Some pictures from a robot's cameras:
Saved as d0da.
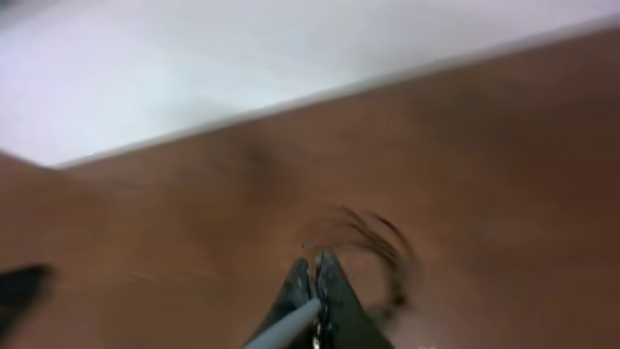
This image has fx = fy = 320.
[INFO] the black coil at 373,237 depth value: 20.4 in.
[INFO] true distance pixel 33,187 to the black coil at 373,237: 36.9 in.
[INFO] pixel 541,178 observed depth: 18.4 in.
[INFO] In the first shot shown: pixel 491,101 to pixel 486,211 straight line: 7.7 in.
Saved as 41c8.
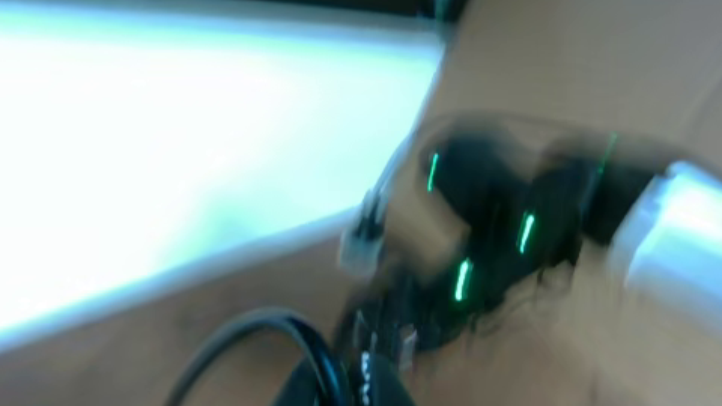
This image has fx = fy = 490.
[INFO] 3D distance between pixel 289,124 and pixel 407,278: 16.6 in.
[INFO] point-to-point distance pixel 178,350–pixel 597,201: 20.4 in.
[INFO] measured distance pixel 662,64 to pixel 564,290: 16.0 in.
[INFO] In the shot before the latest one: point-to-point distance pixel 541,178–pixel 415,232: 7.9 in.
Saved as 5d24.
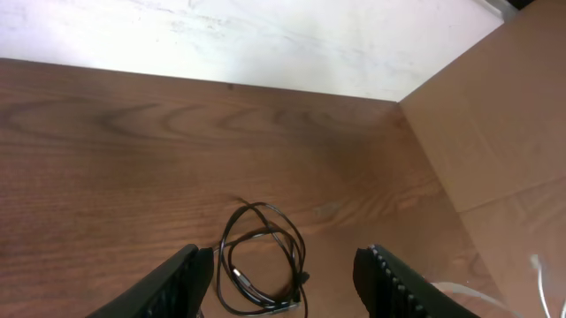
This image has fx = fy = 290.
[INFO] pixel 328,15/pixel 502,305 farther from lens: Pixel 502,305.
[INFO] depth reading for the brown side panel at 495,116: 31.0 in.
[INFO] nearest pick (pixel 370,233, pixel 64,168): Pixel 64,168.
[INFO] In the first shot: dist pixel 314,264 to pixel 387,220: 5.6 in.
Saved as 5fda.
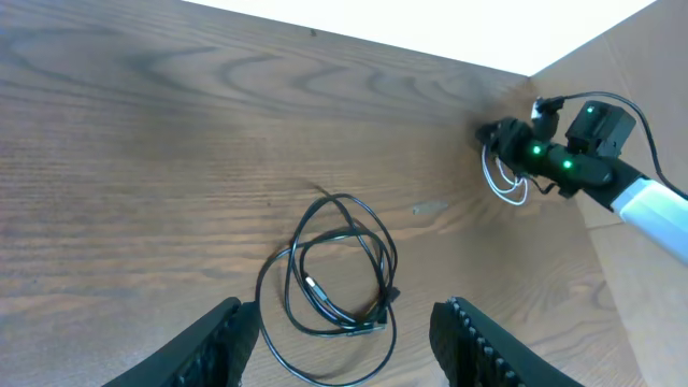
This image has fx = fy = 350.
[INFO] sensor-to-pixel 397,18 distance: 22.7 in.
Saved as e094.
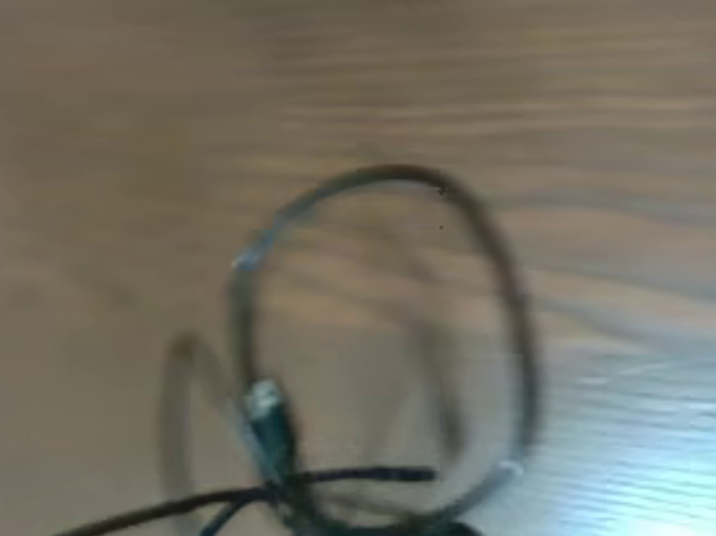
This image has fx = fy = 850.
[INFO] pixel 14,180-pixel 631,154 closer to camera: Pixel 631,154.
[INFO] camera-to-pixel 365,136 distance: 13.9 in.
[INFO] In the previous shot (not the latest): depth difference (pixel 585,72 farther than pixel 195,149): 16.5 in.
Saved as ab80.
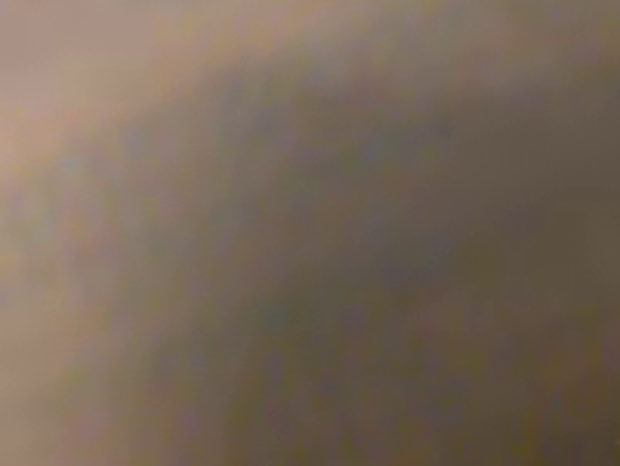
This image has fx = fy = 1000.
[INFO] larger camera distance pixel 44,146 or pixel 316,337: Pixel 44,146.
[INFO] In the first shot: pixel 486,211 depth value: 18.8 in.
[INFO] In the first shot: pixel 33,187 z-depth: 34.0 in.
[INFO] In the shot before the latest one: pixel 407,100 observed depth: 13.4 in.
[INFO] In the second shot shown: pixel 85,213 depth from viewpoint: 21.6 in.
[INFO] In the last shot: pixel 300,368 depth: 5.0 in.
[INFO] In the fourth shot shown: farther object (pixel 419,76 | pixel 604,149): Pixel 419,76.
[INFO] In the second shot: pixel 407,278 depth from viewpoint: 14.9 in.
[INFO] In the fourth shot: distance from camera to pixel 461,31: 25.8 in.
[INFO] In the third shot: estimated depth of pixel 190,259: 3.3 in.
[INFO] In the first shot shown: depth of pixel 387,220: 20.5 in.
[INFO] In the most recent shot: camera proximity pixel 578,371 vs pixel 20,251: Pixel 578,371.
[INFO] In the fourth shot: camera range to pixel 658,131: 28.1 in.
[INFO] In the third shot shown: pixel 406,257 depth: 26.0 in.
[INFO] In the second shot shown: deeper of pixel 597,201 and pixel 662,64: Pixel 662,64.
